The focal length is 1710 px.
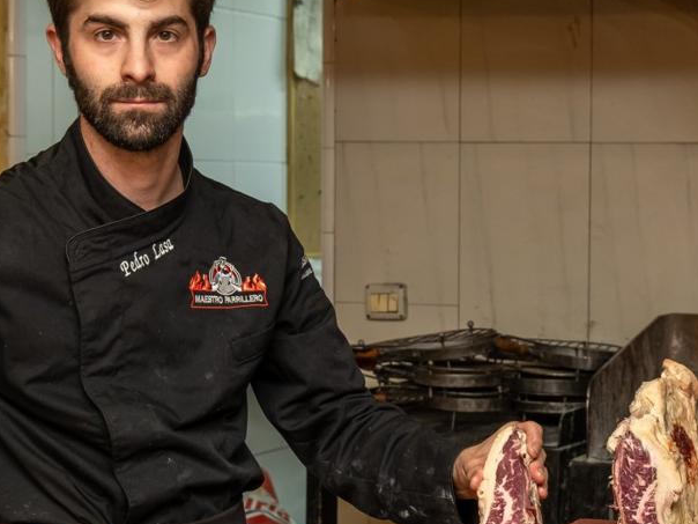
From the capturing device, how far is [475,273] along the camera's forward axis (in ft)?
16.9

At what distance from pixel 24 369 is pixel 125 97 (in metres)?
0.40

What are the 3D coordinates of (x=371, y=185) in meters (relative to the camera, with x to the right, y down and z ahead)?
(0.07, -0.23, 5.24)

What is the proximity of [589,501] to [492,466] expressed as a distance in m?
1.76

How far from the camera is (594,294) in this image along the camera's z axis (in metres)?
5.02

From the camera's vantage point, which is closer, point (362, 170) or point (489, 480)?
point (489, 480)

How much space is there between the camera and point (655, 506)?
2.37 m

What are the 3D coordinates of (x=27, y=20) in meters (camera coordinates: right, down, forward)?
(-1.02, -0.77, 5.43)

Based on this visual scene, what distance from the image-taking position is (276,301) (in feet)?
8.54

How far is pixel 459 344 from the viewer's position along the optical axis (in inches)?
179

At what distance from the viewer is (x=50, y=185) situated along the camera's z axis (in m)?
2.46

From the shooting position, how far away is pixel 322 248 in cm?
524

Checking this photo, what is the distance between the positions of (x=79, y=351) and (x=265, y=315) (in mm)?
319

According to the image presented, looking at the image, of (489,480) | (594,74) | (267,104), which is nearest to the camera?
(489,480)

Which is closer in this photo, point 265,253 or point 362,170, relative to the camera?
point 265,253

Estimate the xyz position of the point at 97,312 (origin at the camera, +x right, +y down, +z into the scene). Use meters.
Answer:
(-0.35, 0.07, 2.39)

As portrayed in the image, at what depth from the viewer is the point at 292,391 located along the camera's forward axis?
8.77ft

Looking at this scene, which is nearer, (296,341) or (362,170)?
(296,341)

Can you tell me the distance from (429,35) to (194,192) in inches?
107

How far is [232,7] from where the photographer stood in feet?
21.4

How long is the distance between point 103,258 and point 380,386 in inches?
86.6

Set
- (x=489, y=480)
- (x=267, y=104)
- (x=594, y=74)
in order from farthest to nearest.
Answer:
1. (x=267, y=104)
2. (x=594, y=74)
3. (x=489, y=480)

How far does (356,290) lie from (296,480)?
1.41 m
